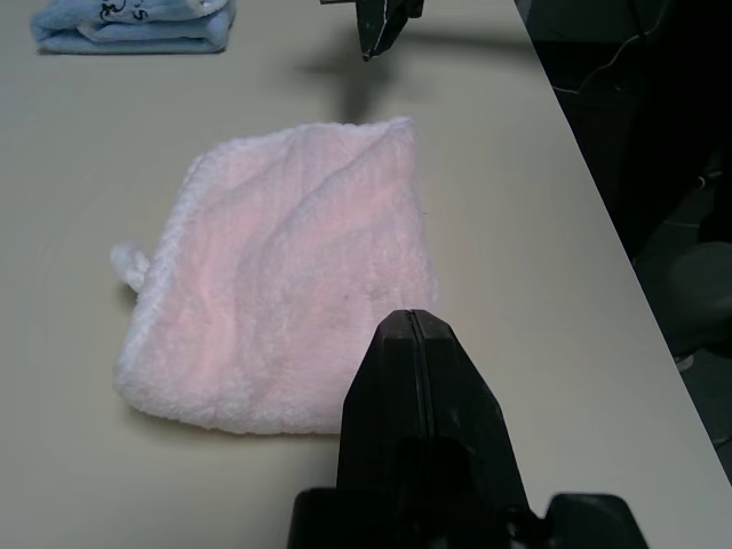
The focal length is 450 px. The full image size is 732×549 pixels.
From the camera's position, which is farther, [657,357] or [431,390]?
[657,357]

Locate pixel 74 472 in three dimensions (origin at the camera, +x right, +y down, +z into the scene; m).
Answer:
(-0.109, 0.072, 0.167)

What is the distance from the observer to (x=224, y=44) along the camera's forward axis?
16.06 inches

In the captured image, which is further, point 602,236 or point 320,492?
point 602,236

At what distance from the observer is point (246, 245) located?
0.20 metres

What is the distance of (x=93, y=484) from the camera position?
0.541 feet

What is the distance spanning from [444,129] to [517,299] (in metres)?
0.16

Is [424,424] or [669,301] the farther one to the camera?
[669,301]

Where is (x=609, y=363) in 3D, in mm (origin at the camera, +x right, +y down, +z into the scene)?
(109, 37, 202)

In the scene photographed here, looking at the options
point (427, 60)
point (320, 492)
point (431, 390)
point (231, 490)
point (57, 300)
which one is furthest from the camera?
point (427, 60)

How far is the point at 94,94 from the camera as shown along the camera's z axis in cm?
35.7

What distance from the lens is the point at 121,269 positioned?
0.716 ft

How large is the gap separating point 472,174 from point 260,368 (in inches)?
7.47

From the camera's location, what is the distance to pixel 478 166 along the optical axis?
0.974 feet

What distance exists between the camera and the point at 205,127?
0.33 metres

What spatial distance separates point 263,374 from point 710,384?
1.532 feet

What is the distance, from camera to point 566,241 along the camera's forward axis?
9.93 inches

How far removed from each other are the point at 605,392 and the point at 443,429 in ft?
0.49

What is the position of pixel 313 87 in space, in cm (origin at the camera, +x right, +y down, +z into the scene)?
(-4.3, -15.8, 36.6)

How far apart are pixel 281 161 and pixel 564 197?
0.17 metres

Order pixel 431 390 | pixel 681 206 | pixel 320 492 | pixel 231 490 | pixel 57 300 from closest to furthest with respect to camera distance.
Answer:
pixel 320 492 → pixel 431 390 → pixel 231 490 → pixel 57 300 → pixel 681 206

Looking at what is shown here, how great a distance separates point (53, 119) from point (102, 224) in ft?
0.47

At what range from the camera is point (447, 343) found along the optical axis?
97mm
